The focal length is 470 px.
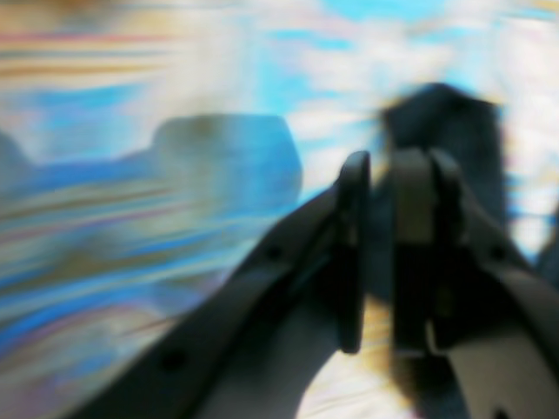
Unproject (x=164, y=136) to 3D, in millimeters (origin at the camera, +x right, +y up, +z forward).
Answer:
(-32, 21, 150)

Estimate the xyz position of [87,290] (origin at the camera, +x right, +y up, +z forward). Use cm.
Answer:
(-5.4, -2.4, 15.5)

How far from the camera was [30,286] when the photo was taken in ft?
0.497

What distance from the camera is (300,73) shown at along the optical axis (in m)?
0.155

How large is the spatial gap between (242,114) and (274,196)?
28 mm

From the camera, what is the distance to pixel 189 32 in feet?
0.475

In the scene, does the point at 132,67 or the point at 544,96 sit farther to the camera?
the point at 544,96

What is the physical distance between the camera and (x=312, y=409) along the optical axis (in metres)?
0.189

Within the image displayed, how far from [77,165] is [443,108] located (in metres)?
0.120

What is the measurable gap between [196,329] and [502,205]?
157mm

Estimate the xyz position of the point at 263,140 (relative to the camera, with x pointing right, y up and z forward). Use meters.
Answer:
(-0.004, 0.022, 0.157)

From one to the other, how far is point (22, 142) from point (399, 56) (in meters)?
0.114

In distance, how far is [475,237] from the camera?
0.081m

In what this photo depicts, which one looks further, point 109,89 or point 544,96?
point 544,96

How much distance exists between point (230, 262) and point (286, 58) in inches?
2.69

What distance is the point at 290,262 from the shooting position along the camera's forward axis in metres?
0.084

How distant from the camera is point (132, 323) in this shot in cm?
16.1

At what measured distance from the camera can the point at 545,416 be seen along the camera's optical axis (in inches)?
2.23

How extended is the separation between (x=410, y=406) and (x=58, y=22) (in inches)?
7.37

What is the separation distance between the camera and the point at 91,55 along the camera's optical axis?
0.462ft
